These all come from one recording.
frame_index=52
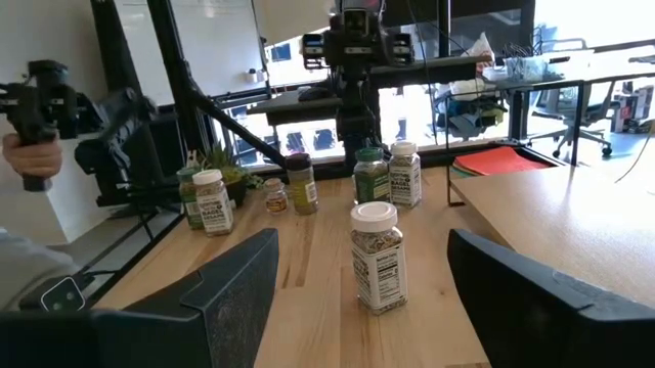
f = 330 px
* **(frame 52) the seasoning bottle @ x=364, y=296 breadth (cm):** 5.1
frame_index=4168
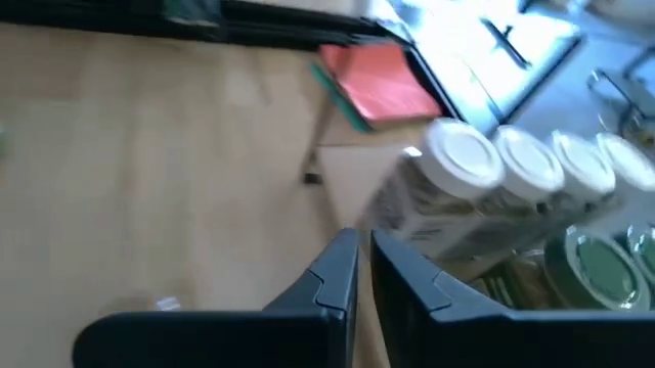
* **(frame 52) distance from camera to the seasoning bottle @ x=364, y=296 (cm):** 34.7
